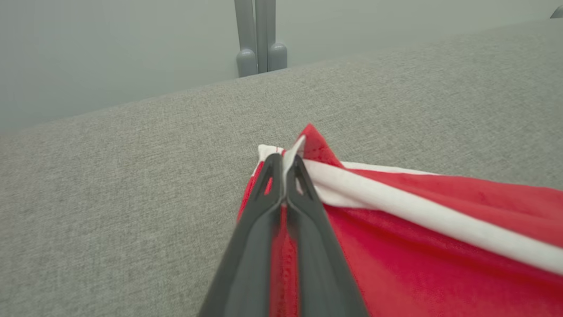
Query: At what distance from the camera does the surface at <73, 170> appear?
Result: 15.9 cm
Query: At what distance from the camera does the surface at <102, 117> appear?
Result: 20.1 cm
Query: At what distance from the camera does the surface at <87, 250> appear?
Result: 12.5 cm
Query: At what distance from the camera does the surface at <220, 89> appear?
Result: 22.6 cm
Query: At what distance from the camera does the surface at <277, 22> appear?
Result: 48.4 cm
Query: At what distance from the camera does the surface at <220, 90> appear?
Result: 22.4 cm
